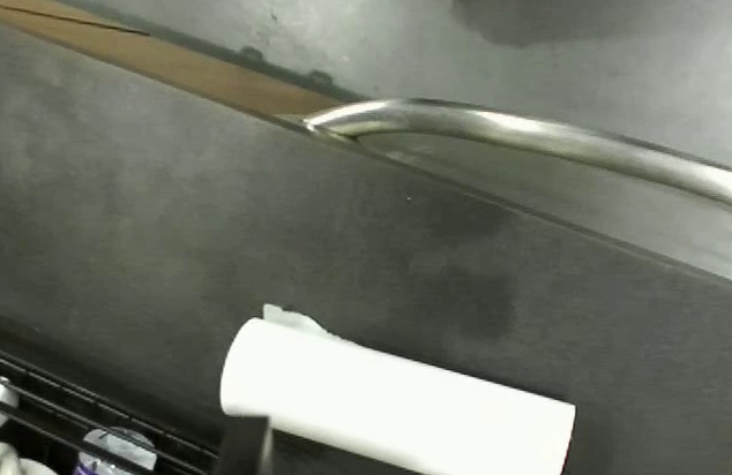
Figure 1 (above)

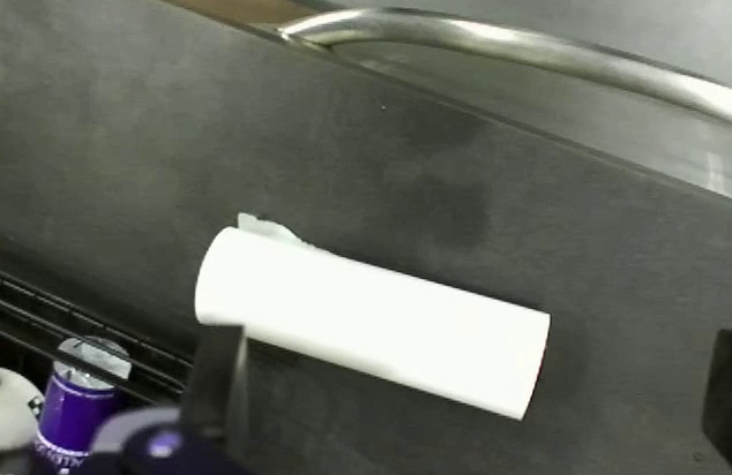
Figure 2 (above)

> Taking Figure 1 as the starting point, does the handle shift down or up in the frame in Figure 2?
up
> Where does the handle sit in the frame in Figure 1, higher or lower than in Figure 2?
lower
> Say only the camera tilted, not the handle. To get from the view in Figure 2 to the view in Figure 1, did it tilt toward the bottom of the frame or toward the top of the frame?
toward the top of the frame
